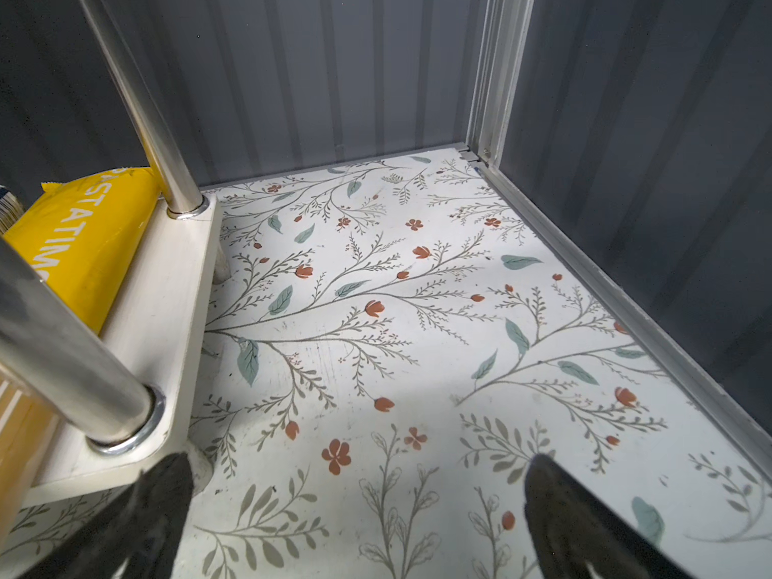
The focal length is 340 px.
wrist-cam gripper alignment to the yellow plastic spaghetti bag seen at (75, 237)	Left: 0.158 m; up: 0.020 m.
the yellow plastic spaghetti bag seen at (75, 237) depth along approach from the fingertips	0.123 m.
